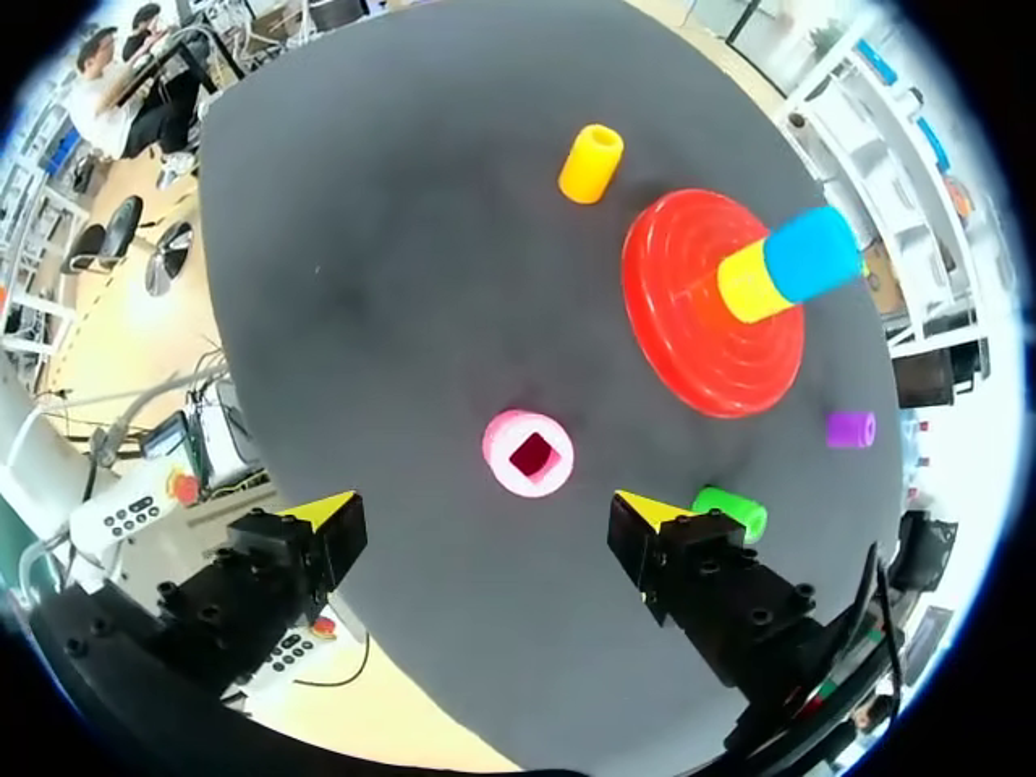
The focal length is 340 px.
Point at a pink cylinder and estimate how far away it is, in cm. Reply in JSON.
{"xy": [526, 449], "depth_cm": 14.3}
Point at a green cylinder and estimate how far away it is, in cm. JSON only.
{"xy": [750, 513], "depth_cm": 14.4}
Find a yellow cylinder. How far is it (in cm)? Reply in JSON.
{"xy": [594, 154], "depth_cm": 16.4}
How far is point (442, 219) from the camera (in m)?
0.20
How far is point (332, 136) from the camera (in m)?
0.21
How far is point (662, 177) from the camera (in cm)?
21.9
